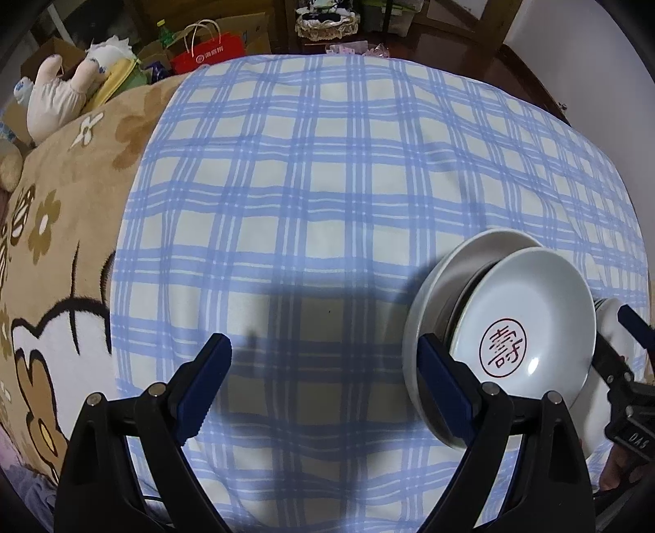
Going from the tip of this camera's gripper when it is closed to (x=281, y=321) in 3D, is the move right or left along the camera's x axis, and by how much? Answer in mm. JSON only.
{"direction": "left", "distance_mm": 28}

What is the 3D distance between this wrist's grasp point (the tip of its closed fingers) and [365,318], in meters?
0.044

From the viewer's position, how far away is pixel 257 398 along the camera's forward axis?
0.151m

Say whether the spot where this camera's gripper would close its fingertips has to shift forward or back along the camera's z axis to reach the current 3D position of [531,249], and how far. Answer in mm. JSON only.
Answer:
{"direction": "back", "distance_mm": 32}

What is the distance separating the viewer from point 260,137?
206 mm

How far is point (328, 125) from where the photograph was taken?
21.1 centimetres

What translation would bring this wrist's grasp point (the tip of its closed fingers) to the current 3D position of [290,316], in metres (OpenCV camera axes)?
(-0.022, -0.002, 0.035)

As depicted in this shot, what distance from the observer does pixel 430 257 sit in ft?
0.574

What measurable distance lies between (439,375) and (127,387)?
230 millimetres

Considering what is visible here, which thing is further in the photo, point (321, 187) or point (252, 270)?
point (321, 187)

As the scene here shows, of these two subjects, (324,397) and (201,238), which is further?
(201,238)

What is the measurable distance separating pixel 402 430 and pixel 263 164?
0.771 feet

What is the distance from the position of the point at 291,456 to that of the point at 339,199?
0.196m

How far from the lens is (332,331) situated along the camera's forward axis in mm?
163

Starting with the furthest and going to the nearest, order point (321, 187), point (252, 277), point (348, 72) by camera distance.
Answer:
point (348, 72)
point (321, 187)
point (252, 277)

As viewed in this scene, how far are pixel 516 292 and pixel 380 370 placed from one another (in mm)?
104

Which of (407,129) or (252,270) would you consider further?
(407,129)

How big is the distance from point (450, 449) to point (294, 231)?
0.209 metres

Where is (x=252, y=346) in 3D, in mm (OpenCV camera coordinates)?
(-48, 53, 159)

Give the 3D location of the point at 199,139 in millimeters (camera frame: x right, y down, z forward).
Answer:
(-120, -124, 200)

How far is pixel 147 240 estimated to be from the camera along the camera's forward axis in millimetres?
173

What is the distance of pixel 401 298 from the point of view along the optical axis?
0.168 metres

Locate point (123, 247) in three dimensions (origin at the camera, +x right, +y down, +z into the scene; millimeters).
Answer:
(-179, -18, 173)

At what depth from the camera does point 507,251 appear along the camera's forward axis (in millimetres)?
126

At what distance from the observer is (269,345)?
16.0 cm

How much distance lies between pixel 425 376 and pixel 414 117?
22.3cm

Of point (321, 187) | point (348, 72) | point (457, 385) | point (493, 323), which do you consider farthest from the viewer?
point (348, 72)
